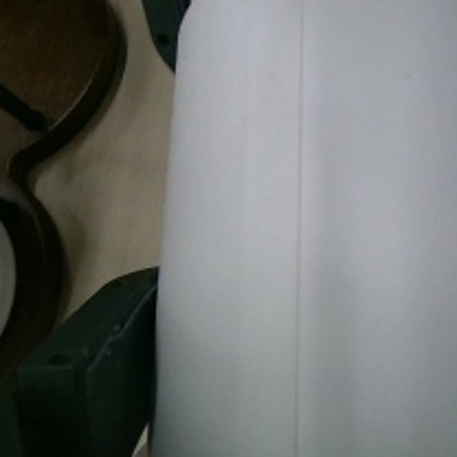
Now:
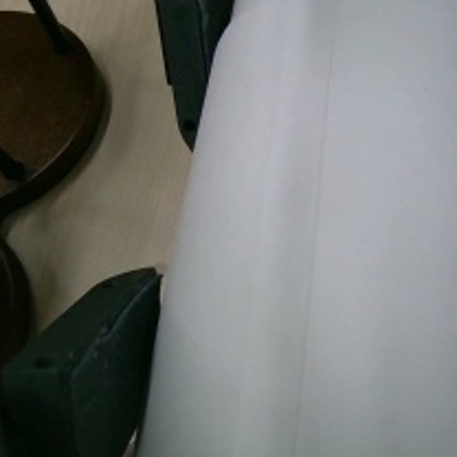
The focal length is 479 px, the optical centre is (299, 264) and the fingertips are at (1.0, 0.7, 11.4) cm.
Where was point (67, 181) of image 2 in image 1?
[88, 129]
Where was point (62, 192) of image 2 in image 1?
[84, 140]
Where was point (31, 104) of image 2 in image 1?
[46, 48]
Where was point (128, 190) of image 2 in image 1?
[149, 136]
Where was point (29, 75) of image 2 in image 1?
[41, 17]
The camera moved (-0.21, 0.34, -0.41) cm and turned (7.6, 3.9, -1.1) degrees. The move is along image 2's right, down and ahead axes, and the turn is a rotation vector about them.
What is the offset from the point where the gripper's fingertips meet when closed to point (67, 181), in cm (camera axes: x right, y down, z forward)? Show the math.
Match in image 1: (88, 129)
Lens distortion: small
Without the rotation = (88, 129) rotated by (-7.6, -3.9, 1.1) degrees = (57, 188)
Shift in x = 57 - 67 = -10 px
Pixels from centre = 57 - 299 = -242 px
Depth = (focal length × move right - pixels from centre × move ahead) / shift = (479 × (-0.21) - (-242) × (-0.41)) / (-10) = (-100.59 - 99.22) / (-10) = -199.81 / (-10) = 20.0 cm
Right of the camera = (x - centre x) × depth / focal length = (67 - 299) × 20.0 / 479 = -9.7 cm
Down from the camera = (y - centre y) × depth / focal length = (181 - 264) × 20.0 / 479 = -3.5 cm
From the fingertips = (right, down, depth) - fingertips = (-9.7, -3.5, 20.0) - (1.0, 0.7, 11.4) = (-10.7, -4.2, 8.6) cm
Between the fingers? no
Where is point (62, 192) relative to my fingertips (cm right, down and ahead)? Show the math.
Match in image 1: (84, 140)
Lens distortion: small
Without the rotation = (84, 140) rotated by (-7.6, -3.9, 1.1) degrees = (52, 199)
Shift in x = 52 - 62 = -10 px
Pixels from centre = 52 - 299 = -247 px
Depth = (focal length × move right - pixels from centre × move ahead) / shift = (479 × (-0.21) - (-247) × (-0.41)) / (-10) = (-100.59 - 101.27) / (-10) = -201.86 / (-10) = 20.2 cm
Right of the camera = (x - centre x) × depth / focal length = (62 - 299) × 20.2 / 479 = -10.0 cm
Down from the camera = (y - centre y) × depth / focal length = (192 - 264) × 20.2 / 479 = -3.0 cm
From the fingertips = (right, down, depth) - fingertips = (-10.0, -3.0, 20.2) - (1.0, 0.7, 11.4) = (-11.0, -3.7, 8.8) cm
Between the fingers? no
